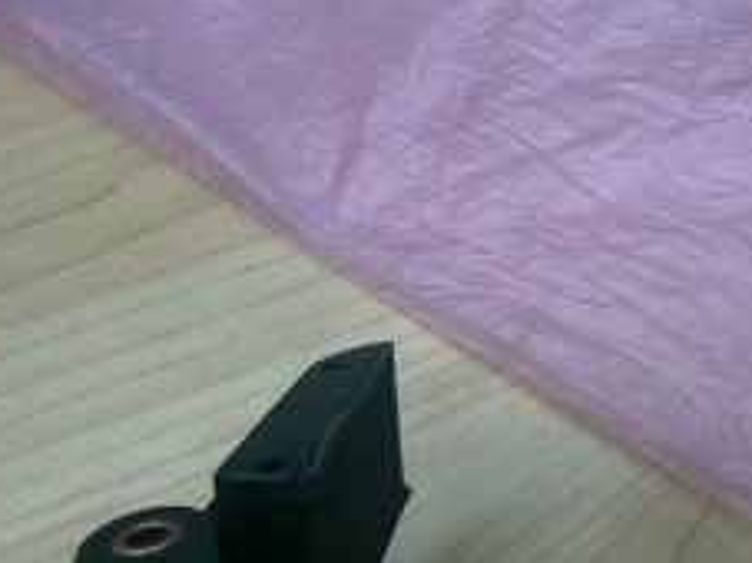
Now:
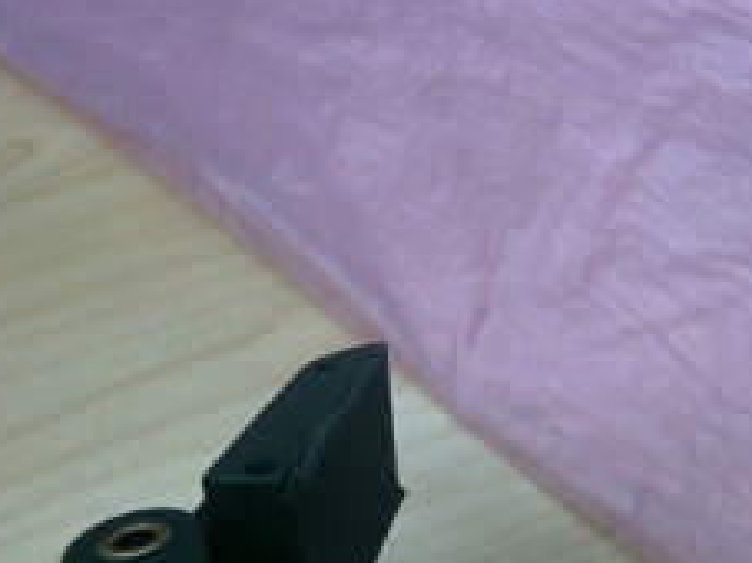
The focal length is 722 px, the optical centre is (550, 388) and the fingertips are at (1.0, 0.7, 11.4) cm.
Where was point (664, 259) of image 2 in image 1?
[556, 85]
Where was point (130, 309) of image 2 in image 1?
out of view
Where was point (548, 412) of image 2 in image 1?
[428, 247]
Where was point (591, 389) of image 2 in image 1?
[477, 219]
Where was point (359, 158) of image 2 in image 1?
[214, 6]
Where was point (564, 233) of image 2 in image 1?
[445, 67]
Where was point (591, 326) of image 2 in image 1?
[475, 156]
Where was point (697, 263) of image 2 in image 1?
[593, 85]
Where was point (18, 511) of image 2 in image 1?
out of view
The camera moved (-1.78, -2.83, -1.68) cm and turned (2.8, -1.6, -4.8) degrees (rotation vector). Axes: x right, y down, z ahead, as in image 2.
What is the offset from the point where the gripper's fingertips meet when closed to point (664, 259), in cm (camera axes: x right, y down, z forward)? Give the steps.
Match in image 1: (556, 85)
Lens distortion: small
Corrected for the turn = (556, 85) rotated by (-2.8, 1.6, 4.8) degrees = (599, 128)
Parallax in y = 128 − 259 = -131 px
Pixels from centre = 128 − 388 = -260 px
Depth = (focal length × move down − pixels from centre × move ahead) ÷ parallax = (722 × (-2.83) − (-260) × (-1.68)) ÷ (-131) = (-2043.26 − 436.8) ÷ (-131) = -2480.06 ÷ (-131) = 18.9 cm
Right of the camera = (x − centre x) × depth ÷ focal length = (664 − 550) × 18.9 ÷ 722 = 3.0 cm
Down from the camera = (y − centre y) × depth ÷ focal length = (259 − 388) × 18.9 ÷ 722 = -3.4 cm
Offset = (right, down, depth) − fingertips = (3.0, -3.4, 18.9) − (1.0, 0.7, 11.4) = (2.0, -4.1, 7.5) cm
If I closed now, would that point be between the fingertips? no
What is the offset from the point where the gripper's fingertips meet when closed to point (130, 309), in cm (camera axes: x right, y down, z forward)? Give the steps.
Match in image 1: out of view, so can't triangulate
Depth by eye ≈ 17.6 cm
Right of the camera = (x − centre x) × depth ÷ focal length = (130 − 550) × 17.6 ÷ 722 = -10.2 cm
Down from the camera = (y − centre y) × depth ÷ focal length = (309 − 388) × 17.6 ÷ 722 = -1.9 cm
Offset = (right, down, depth) − fingertips = (-10.2, -1.9, 17.6) − (1.0, 0.7, 11.4) = (-11.2, -2.6, 6.2) cm
If I closed now, would that point be between the fingertips? no
